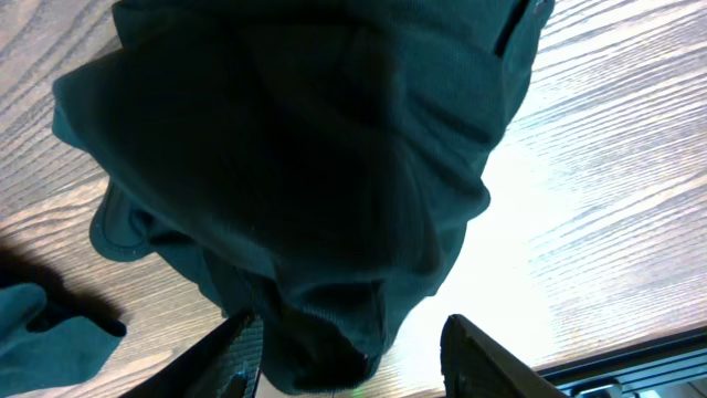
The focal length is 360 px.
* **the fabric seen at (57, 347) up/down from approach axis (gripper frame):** down 0.143 metres
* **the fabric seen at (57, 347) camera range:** 0.265 metres
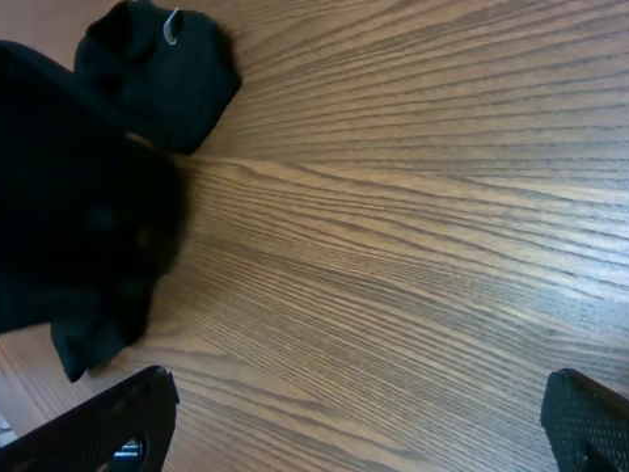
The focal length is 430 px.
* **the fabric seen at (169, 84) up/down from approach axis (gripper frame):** up 0.031 metres
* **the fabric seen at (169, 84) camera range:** 0.428 metres
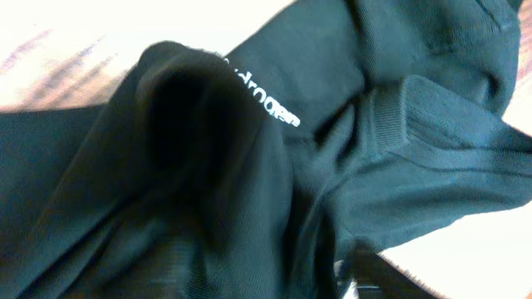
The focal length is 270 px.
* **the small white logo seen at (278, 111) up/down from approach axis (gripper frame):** up 0.024 metres
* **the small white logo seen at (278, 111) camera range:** 0.153 metres
